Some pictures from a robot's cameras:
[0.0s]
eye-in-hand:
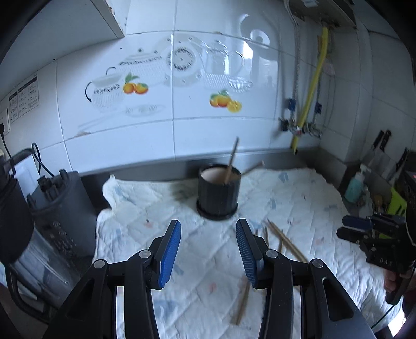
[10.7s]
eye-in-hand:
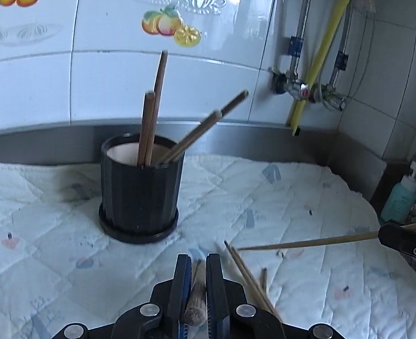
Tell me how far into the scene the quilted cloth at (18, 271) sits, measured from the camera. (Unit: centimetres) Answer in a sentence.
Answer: The camera is separated from the quilted cloth at (18, 271) by 21 centimeters.
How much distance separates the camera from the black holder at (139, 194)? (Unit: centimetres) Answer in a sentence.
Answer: Measured from the camera, the black holder at (139, 194) is 28 centimeters away.
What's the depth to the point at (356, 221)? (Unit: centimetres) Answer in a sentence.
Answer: The distance between the lens and the point at (356, 221) is 44 centimeters.
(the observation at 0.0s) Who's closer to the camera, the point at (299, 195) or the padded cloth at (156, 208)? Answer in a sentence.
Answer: Between the point at (299, 195) and the padded cloth at (156, 208), the one closer to the camera is the padded cloth at (156, 208).
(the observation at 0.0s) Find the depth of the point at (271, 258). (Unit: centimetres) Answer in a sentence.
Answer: The image puts the point at (271, 258) at a depth of 7 centimeters.
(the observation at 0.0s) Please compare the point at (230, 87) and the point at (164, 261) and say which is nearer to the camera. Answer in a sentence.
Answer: From the camera's viewpoint, the closer of the point at (230, 87) and the point at (164, 261) is the point at (164, 261).
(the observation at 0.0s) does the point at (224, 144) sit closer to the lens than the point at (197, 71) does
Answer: No.
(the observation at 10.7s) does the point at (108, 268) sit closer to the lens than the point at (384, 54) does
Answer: Yes.
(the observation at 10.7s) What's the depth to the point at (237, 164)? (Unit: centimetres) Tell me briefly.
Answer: The depth of the point at (237, 164) is 48 centimeters.
